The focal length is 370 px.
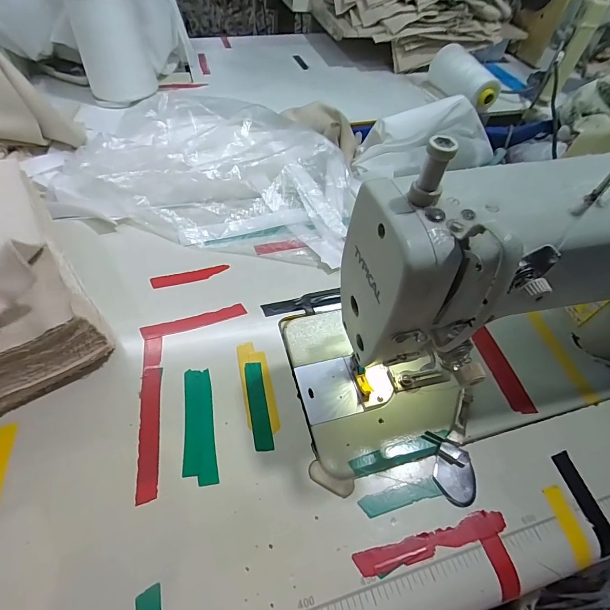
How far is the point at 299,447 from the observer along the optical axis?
1.120ft

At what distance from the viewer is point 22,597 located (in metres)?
0.267

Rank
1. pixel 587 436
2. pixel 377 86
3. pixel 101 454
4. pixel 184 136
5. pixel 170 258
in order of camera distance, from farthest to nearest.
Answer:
1. pixel 377 86
2. pixel 184 136
3. pixel 170 258
4. pixel 587 436
5. pixel 101 454

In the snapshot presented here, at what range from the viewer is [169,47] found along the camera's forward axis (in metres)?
0.763

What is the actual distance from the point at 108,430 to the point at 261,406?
141mm

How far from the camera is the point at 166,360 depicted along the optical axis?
38.4 centimetres

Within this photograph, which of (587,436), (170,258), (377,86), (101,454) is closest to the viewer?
(101,454)

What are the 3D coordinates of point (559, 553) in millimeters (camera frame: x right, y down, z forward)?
(212, 207, 307)

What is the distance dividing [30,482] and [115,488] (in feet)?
0.233

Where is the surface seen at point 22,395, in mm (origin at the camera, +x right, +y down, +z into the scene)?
(-259, 84, 338)

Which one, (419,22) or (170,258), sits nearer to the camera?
(170,258)

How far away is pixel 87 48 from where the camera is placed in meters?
0.635

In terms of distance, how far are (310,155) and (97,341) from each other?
38.4 centimetres

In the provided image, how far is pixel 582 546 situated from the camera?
0.310 metres

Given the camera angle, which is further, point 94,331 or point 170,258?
point 170,258

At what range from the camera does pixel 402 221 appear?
0.680ft

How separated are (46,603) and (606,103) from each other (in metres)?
1.039

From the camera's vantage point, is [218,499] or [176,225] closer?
[218,499]

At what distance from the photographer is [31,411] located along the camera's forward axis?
1.124 ft

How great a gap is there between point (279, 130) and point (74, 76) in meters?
0.520

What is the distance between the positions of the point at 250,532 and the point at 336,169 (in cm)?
46.3

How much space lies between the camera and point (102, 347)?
35.6 centimetres

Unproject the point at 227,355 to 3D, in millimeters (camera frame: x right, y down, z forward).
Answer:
(-82, 54, 392)
